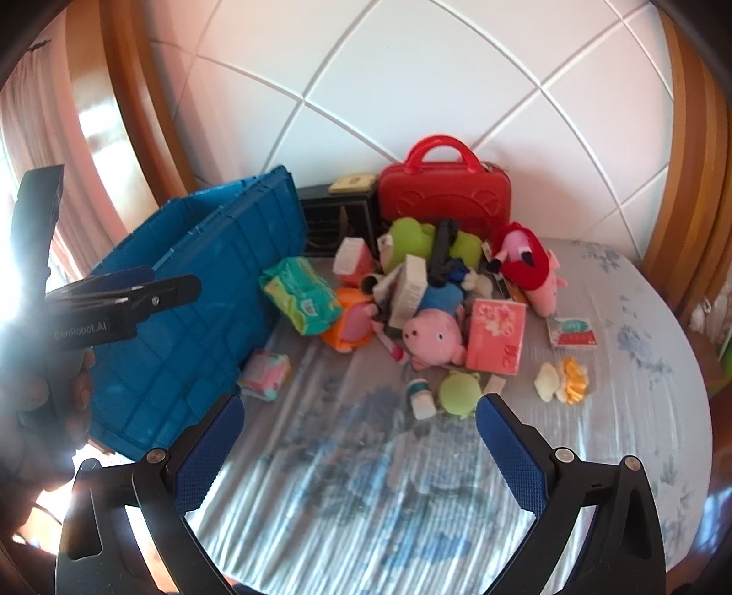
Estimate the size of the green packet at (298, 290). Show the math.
Actual span ≈ 14.6 cm
Edges: (276, 264), (329, 326)
Apparent span = √((329 - 276)² + (326 - 264)²) = 82 px
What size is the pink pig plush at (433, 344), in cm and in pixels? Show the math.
Actual span ≈ 9.3 cm
Edges: (429, 308), (436, 365)
Apparent span = √((436 - 429)² + (365 - 308)²) = 57 px
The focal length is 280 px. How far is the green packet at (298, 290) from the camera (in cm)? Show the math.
Distance from the camera = focal length × actual span / apparent span = 280 × 14.6 / 82 = 49.9 cm
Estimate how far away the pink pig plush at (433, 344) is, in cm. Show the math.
Distance from the camera = focal length × actual span / apparent span = 280 × 9.3 / 57 = 45.7 cm
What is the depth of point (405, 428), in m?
0.410
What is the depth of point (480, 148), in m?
0.572
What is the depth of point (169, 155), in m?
0.621
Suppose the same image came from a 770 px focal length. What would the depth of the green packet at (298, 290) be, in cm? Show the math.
Distance from the camera = focal length × actual span / apparent span = 770 × 14.6 / 82 = 137.1 cm
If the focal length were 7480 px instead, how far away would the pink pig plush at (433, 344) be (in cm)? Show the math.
Distance from the camera = focal length × actual span / apparent span = 7480 × 9.3 / 57 = 1220.4 cm
